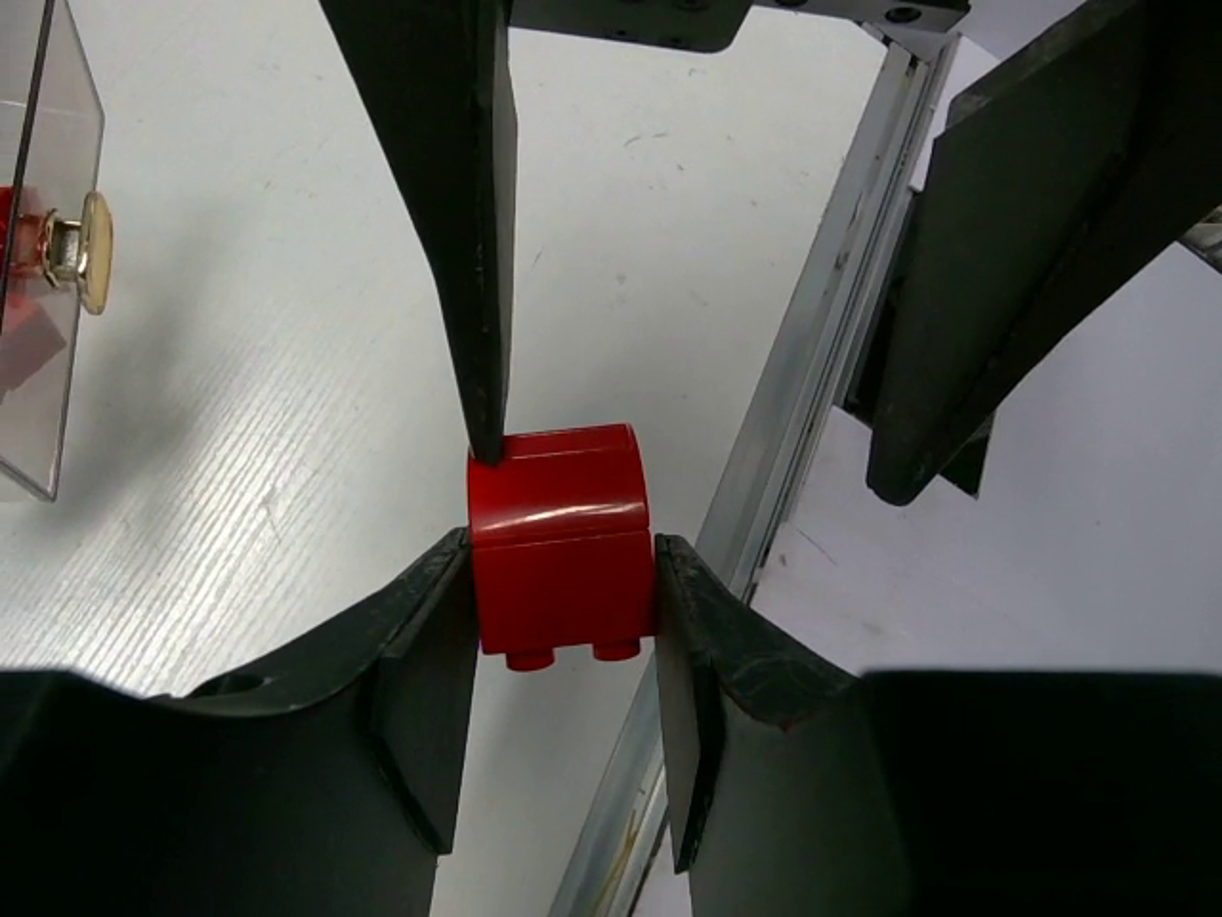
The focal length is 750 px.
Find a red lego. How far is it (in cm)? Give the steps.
Pixel: (560, 501)
Edge pixels: (549, 432), (572, 645)
Size in pixels = sqrt((572 - 549)**2 + (645 - 432)**2) = 214 px
Real size ~ 4.0 cm
Distance = focal length * real size / size in pixels = 750 * 4.0 / 214 = 14.0 cm
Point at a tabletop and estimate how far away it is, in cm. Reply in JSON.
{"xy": [249, 383], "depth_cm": 36.8}
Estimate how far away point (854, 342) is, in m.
0.501
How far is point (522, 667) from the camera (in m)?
0.139
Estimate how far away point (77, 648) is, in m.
0.316
